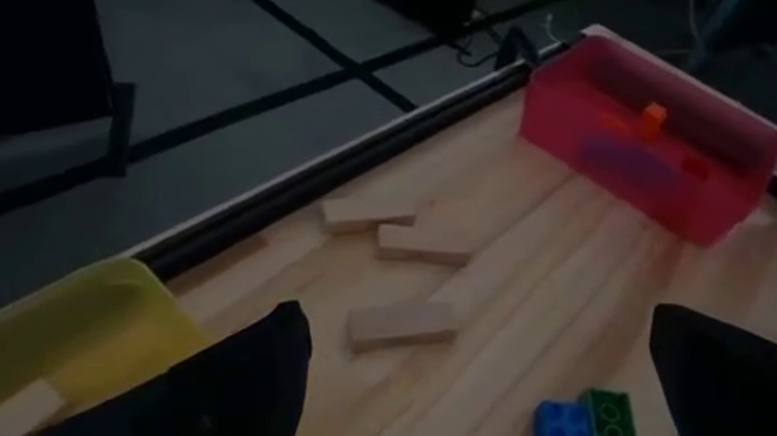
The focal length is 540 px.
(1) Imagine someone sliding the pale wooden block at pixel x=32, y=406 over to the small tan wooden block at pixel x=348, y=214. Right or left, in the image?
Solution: Right.
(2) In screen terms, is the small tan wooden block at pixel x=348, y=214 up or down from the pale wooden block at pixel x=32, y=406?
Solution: Up.
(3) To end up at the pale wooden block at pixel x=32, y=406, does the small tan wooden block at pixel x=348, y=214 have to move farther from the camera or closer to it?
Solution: Closer.
